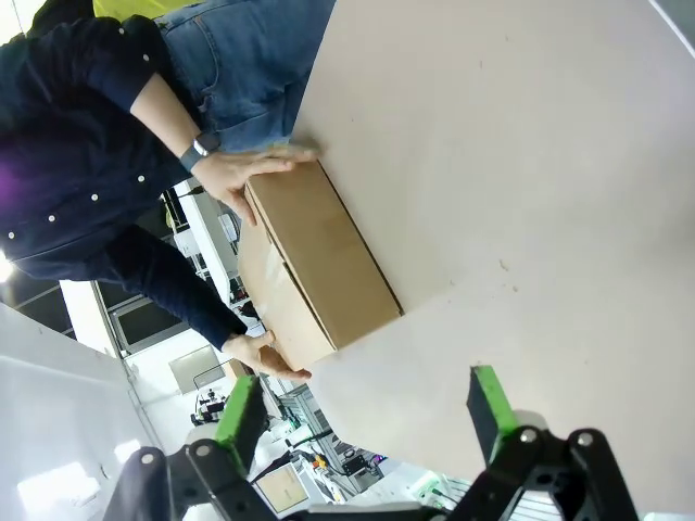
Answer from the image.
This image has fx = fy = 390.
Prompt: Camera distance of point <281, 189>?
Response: Its depth is about 48.8 cm.

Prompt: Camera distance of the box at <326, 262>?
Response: Its depth is about 47.8 cm.

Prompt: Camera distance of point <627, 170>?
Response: Its depth is about 19.2 cm.

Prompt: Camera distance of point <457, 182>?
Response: Its depth is about 32.4 cm.

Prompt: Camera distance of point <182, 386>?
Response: Its depth is about 559.1 cm.

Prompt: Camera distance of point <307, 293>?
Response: Its depth is about 45.7 cm.

